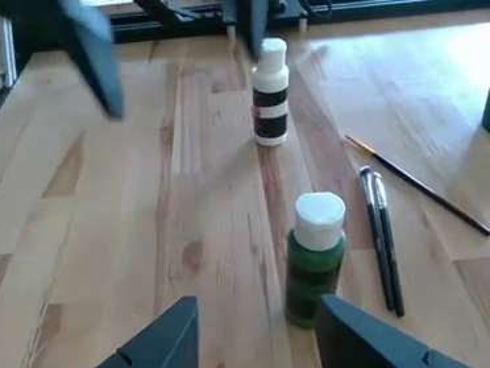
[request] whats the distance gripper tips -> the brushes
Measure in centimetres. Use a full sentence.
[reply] The brushes lies roughly 25.2 centimetres from the fingertips.
